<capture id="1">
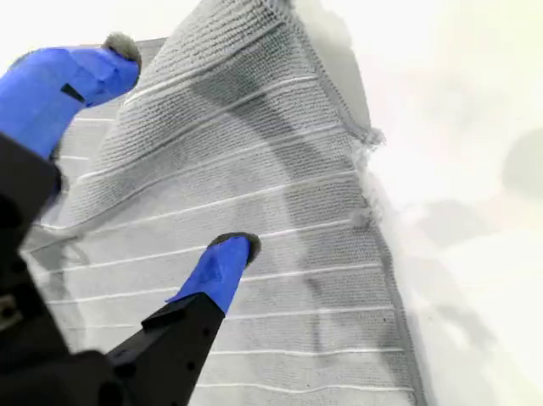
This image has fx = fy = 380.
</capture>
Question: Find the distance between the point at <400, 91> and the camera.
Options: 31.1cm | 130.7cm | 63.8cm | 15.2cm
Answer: 15.2cm

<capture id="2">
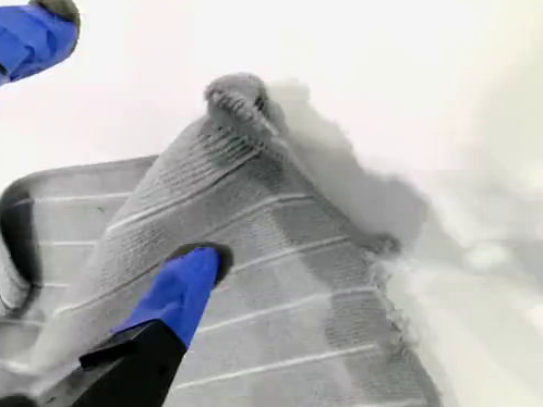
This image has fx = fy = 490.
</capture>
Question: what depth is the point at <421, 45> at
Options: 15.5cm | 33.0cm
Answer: 15.5cm

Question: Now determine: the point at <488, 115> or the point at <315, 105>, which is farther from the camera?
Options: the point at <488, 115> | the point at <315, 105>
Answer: the point at <315, 105>

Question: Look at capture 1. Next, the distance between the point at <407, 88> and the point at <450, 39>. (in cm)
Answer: 2.2cm.

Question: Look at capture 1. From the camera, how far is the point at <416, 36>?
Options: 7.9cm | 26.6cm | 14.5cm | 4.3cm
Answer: 14.5cm

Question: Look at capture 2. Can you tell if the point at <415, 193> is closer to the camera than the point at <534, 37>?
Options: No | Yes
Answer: No

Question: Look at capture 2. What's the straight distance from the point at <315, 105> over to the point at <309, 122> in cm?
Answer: 0.6cm.

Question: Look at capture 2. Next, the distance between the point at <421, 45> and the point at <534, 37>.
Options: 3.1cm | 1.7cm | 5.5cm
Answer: 3.1cm

